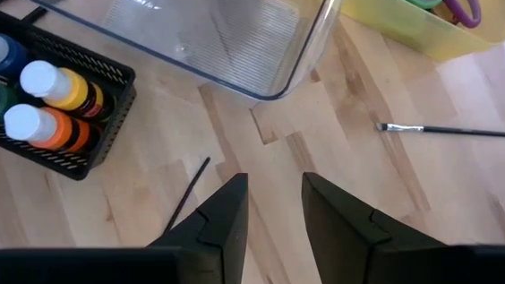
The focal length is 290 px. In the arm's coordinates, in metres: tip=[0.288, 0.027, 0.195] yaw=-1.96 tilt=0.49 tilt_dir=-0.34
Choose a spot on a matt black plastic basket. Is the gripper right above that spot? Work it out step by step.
Matt black plastic basket: at (51, 49)
Going straight down, the gripper lands at: (269, 182)
Offset right in the image ~ -0.217 m
Offset up in the image ~ 0.131 m
Image right, in the arm's axes = (cos(yaw), sin(yaw)) = (cos(-1.96), sin(-1.96)) = (-0.379, -0.925)
Image up, in the arm's axes = (-sin(yaw), cos(yaw)) = (0.925, -0.379)
Move = offset right * image right + offset up * image up = -0.217 * (-0.379, -0.925) + 0.131 * (0.925, -0.379) = (0.203, 0.151) m
Goal = tip + move = (0.288, 0.027) + (0.203, 0.151) = (0.491, 0.178) m
Length of the move = sqrt(0.203**2 + 0.151**2) = 0.253 m
Lined up (within 0.02 m)? 0.253 >= 0.02, so no
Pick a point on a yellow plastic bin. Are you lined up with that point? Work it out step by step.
Yellow plastic bin: at (443, 40)
Going straight down, the gripper lands at: (269, 182)
Offset right in the image ~ 0.178 m
Offset up in the image ~ 0.142 m
Image right, in the arm's axes = (cos(yaw), sin(yaw)) = (cos(-1.96), sin(-1.96)) = (-0.379, -0.925)
Image up, in the arm's axes = (-sin(yaw), cos(yaw)) = (0.925, -0.379)
Move = offset right * image right + offset up * image up = 0.178 * (-0.379, -0.925) + 0.142 * (0.925, -0.379) = (0.064, -0.218) m
Goal = tip + move = (0.288, 0.027) + (0.064, -0.218) = (0.352, -0.191) m
Length of the move = sqrt(0.064**2 + (-0.218)**2) = 0.227 m
Lined up (within 0.02 m)? 0.227 >= 0.02, so no
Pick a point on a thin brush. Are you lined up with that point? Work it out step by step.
Thin brush: at (385, 127)
Going straight down, the gripper lands at: (269, 182)
Offset right in the image ~ 0.130 m
Offset up in the image ~ 0.060 m
Image right, in the arm's axes = (cos(yaw), sin(yaw)) = (cos(-1.96), sin(-1.96)) = (-0.379, -0.925)
Image up, in the arm's axes = (-sin(yaw), cos(yaw)) = (0.925, -0.379)
Move = offset right * image right + offset up * image up = 0.130 * (-0.379, -0.925) + 0.060 * (0.925, -0.379) = (0.006, -0.143) m
Goal = tip + move = (0.288, 0.027) + (0.006, -0.143) = (0.294, -0.116) m
Length of the move = sqrt(0.006**2 + (-0.143)**2) = 0.143 m
Lined up (within 0.02 m)? 0.143 >= 0.02, so no
